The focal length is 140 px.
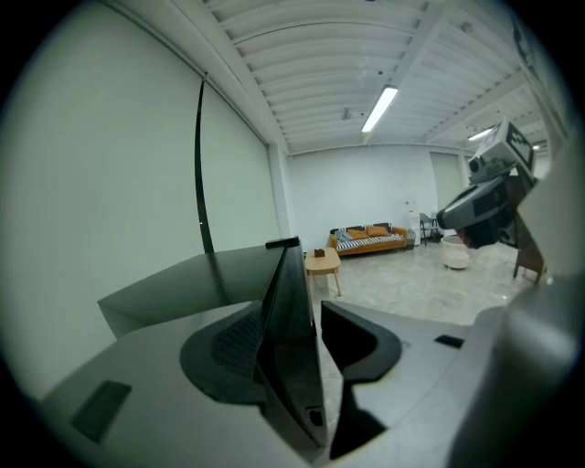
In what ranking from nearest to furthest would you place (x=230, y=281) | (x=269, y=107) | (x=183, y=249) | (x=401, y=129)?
1. (x=230, y=281)
2. (x=183, y=249)
3. (x=269, y=107)
4. (x=401, y=129)

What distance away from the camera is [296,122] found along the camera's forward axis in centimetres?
227.0

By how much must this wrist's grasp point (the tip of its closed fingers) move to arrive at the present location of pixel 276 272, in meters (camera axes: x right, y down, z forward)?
(-0.029, 0.002, 0.083)

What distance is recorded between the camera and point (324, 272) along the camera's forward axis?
173.9cm

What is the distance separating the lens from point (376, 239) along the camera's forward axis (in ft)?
9.47

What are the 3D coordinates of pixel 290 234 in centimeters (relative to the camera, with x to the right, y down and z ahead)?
(-2.6, 0.5, 266.4)

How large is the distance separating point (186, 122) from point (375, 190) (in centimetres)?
388.0

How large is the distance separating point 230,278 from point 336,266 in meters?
1.69

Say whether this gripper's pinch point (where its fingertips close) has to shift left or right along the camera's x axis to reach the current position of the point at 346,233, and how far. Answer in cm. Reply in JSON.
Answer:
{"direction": "right", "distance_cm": 136.9}

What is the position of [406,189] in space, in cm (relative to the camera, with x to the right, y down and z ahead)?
(311.6, -121.3, 302.8)

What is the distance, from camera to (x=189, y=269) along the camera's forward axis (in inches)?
11.66

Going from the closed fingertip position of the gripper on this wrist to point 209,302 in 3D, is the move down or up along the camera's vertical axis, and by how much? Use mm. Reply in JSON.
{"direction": "down", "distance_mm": 27}

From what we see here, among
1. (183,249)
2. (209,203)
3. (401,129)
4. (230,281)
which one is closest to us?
(230,281)

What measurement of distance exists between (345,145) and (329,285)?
3.31 m

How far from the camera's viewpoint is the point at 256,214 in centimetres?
174.6

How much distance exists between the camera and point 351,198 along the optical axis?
3.34 metres

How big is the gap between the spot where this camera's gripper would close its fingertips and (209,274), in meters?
0.21

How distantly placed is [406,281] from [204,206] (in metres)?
2.68

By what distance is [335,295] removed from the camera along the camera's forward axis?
1.83 metres

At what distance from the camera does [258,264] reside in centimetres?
26.1

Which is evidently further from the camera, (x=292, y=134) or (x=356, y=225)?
(x=356, y=225)

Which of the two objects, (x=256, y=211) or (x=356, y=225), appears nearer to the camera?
(x=256, y=211)

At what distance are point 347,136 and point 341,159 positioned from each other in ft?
2.02

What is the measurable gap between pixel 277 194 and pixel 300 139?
1.64 m

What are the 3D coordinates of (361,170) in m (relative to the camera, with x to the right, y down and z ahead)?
(1.811, -1.655, 3.175)

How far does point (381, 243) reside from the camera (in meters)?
2.80

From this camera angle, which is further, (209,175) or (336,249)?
(336,249)
